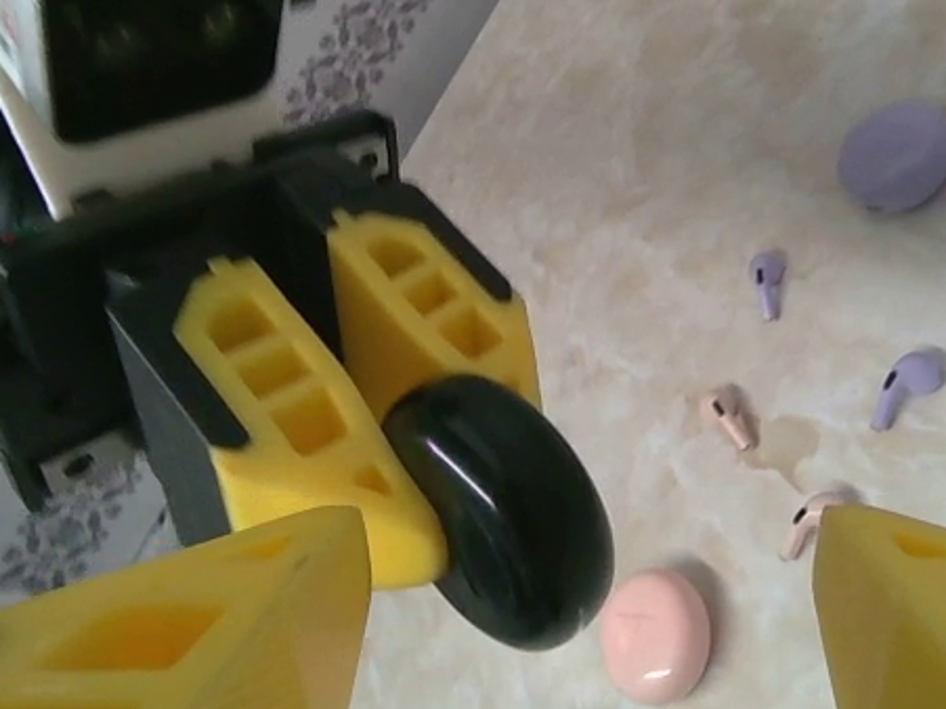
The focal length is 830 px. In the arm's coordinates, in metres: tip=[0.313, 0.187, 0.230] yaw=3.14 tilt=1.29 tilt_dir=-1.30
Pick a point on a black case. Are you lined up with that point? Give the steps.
Black case: at (498, 512)
Where the gripper would land, going straight down: right of the image
Error right in the image ~ -0.030 m
Error up in the image ~ 0.017 m
Image right, in the arm's axes = (cos(yaw), sin(yaw)) = (cos(3.14), sin(3.14)) = (-1.000, 0.002)
Image up, in the arm's axes = (-sin(yaw), cos(yaw)) = (-0.002, -1.000)
Move = error right * image right + error up * image up = -0.030 * (-1.000, 0.002) + 0.017 * (-0.002, -1.000) = (0.030, -0.017) m
Target = tip + move = (0.313, 0.187) + (0.030, -0.017) = (0.343, 0.170) m
Distance to move = sqrt(0.030**2 + (-0.017)**2) = 0.034 m
Lined up (within 0.02 m)? 0.034 >= 0.02, so no
